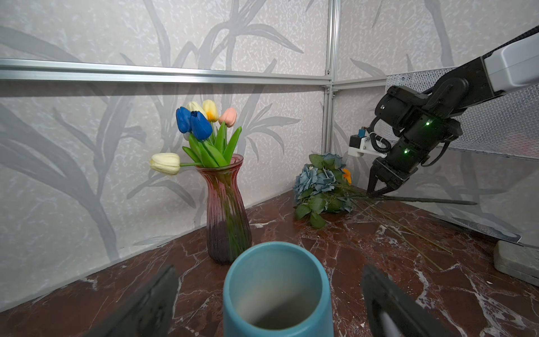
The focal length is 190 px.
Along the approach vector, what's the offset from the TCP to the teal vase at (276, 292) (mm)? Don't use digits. Thirty-nine millimetres.
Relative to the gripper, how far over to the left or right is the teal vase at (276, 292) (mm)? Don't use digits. Right by seven millimetres.
